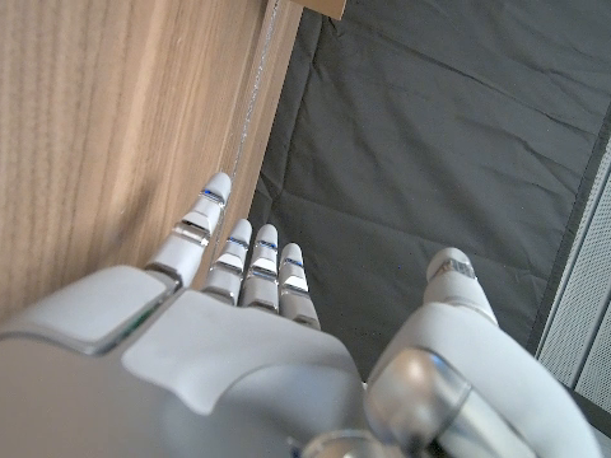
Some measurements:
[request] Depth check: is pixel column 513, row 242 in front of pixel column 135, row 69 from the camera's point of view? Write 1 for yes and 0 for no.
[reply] 0
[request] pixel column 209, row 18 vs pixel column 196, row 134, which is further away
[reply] Pixel column 196, row 134 is the farther one.
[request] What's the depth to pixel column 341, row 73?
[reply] About 0.671 m from the camera.
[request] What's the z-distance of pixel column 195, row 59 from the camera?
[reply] The camera is 0.195 m from pixel column 195, row 59.
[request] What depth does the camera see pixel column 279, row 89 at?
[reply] Close to 0.593 m.
